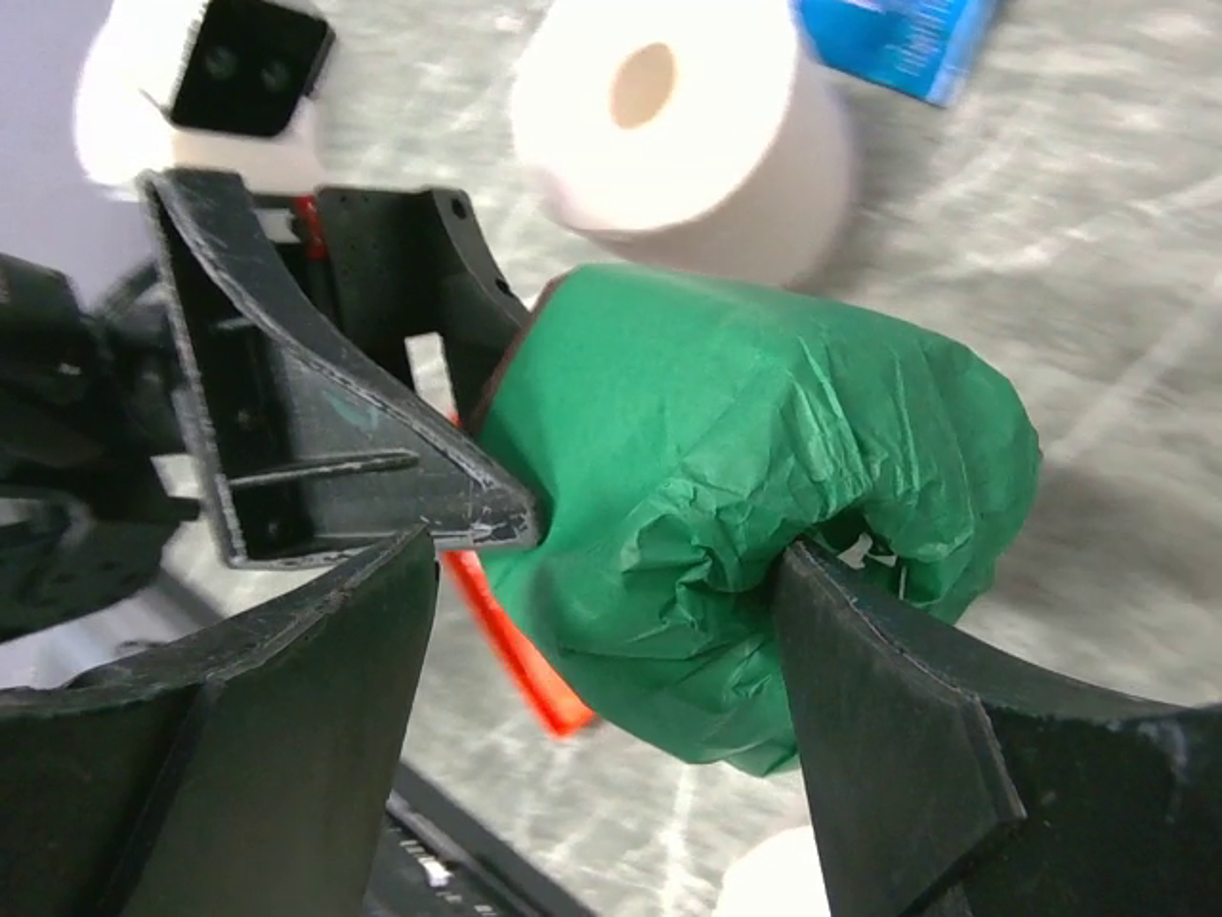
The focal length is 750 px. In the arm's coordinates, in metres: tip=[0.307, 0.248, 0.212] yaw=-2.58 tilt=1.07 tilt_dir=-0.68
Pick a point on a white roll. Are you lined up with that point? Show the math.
White roll: at (680, 125)
Going straight down, the gripper lands at: (598, 547)
Offset right in the image ≈ -0.029 m (as if seen from straight overhead; perspective puts the point's pixel right of the landing spot)
Offset up in the image ≈ 0.145 m
Image right, in the arm's axes = (cos(yaw), sin(yaw)) = (cos(-2.58), sin(-2.58)) = (-0.846, -0.533)
Image up, in the arm's axes = (-sin(yaw), cos(yaw)) = (0.533, -0.846)
Move = offset right × image right + offset up × image up = -0.029 × (-0.846, -0.533) + 0.145 × (0.533, -0.846) = (0.102, -0.107) m
New position = tip + move = (0.307, 0.248) + (0.102, -0.107) = (0.409, 0.141) m
Distance to move = √(0.102² + (-0.107)²) = 0.148 m
Lined up (within 0.02 m)? 0.148 ≥ 0.02, so no
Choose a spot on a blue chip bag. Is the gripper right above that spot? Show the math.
Blue chip bag: at (909, 46)
Going straight down, the gripper lands at: (598, 547)
Offset right in the image ≈ 0.033 m
Offset up in the image ≈ 0.207 m
Image right, in the arm's axes = (cos(yaw), sin(yaw)) = (cos(-2.58), sin(-2.58)) = (-0.846, -0.533)
Image up, in the arm's axes = (-sin(yaw), cos(yaw)) = (0.533, -0.846)
Move = offset right × image right + offset up × image up = 0.033 × (-0.846, -0.533) + 0.207 × (0.533, -0.846) = (0.082, -0.193) m
New position = tip + move = (0.307, 0.248) + (0.082, -0.193) = (0.389, 0.055) m
Distance to move = √(0.082² + (-0.193)²) = 0.210 m
Lined up (within 0.02 m)? 0.210 ≥ 0.02, so no
